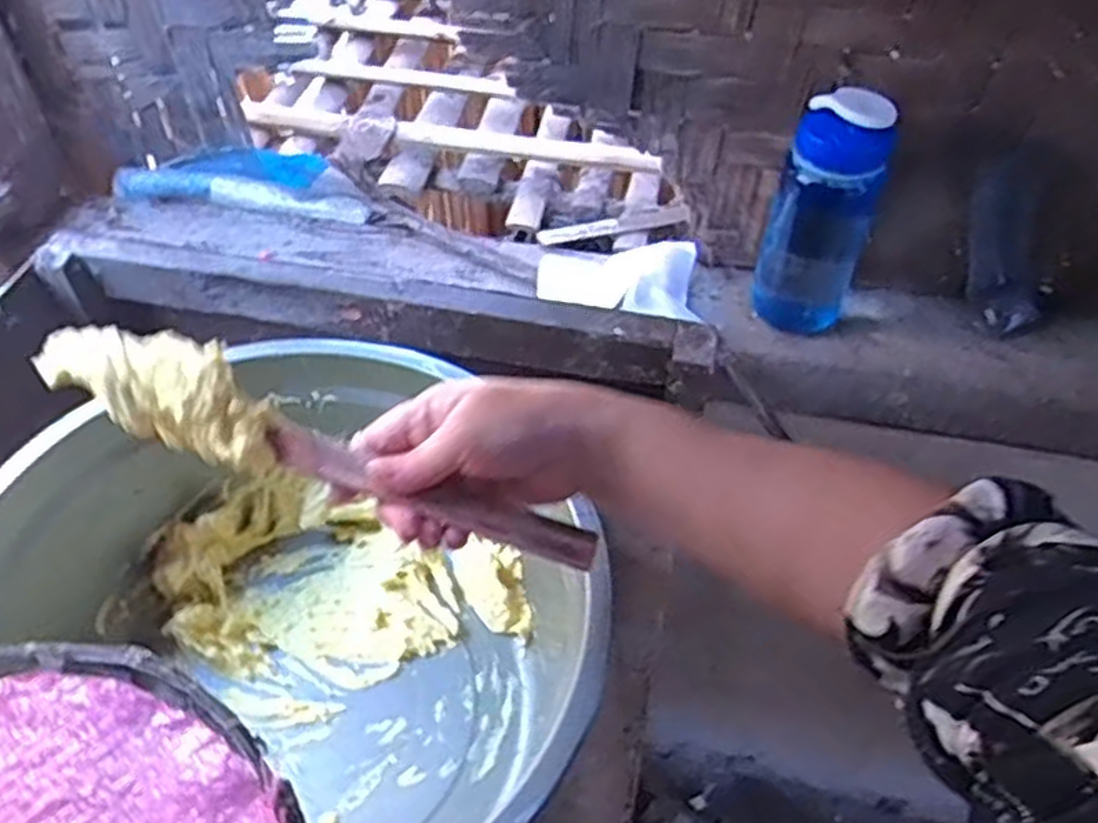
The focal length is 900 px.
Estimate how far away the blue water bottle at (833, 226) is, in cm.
68.6
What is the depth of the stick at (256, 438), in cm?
44.0
